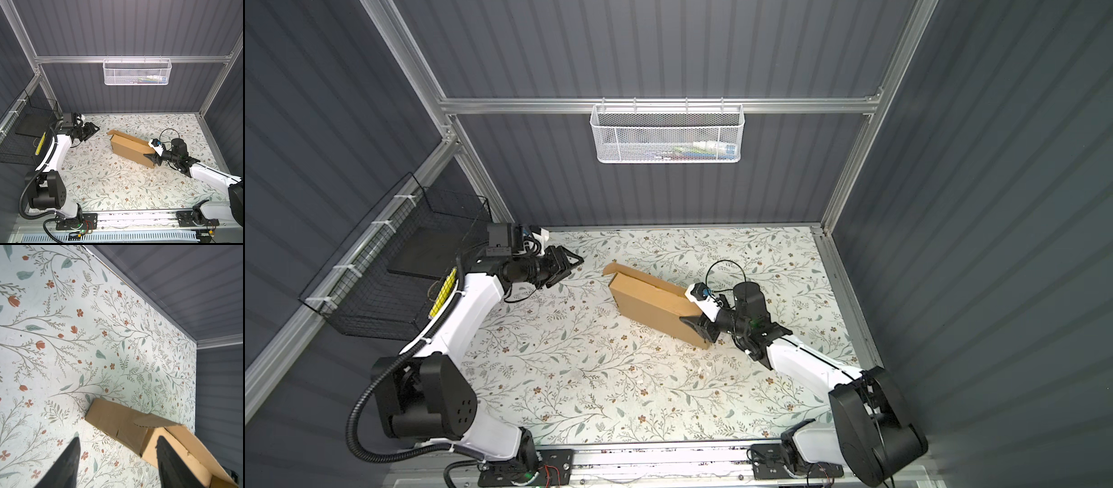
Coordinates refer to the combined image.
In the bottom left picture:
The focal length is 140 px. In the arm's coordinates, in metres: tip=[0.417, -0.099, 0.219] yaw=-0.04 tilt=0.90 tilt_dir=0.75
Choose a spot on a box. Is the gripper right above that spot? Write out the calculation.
Box: at (113, 421)
Spot straight below the gripper: (41, 408)
Gap right in the image ≈ 0.089 m
Gap up in the image ≈ -0.019 m
Image right, in the arm's axes = (cos(yaw), sin(yaw)) = (cos(-0.04), sin(-0.04)) = (0.999, -0.040)
Image up, in the arm's axes = (-sin(yaw), cos(yaw)) = (0.040, 0.999)
Move = gap right * image right + gap up * image up = 0.089 * (0.999, -0.040) + (-0.019) * (0.040, 0.999) = (0.088, -0.023) m
Goal = tip + move = (0.417, -0.099) + (0.088, -0.023) = (0.505, -0.122) m
Length of the move = sqrt(0.088^2 + (-0.023)^2) = 0.091 m
Lined up (within 0.02 m)? 0.091 >= 0.02, so no
